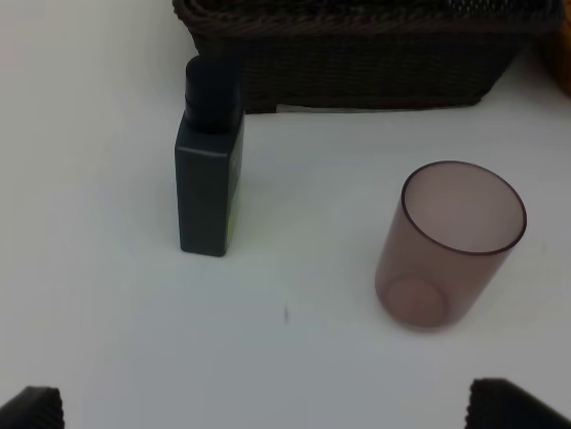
[INFO] the mauve cup long side: 10 centimeters
[INFO] depth at the mauve cup: 40 centimeters
[INFO] the bottle located at column 208, row 139 range from camera: 37 centimeters
[INFO] the mauve cup_width: 6 centimeters
[INFO] Euclidean distance the bottle located at column 208, row 139 to the mauve cup located at column 460, row 220: 17 centimeters
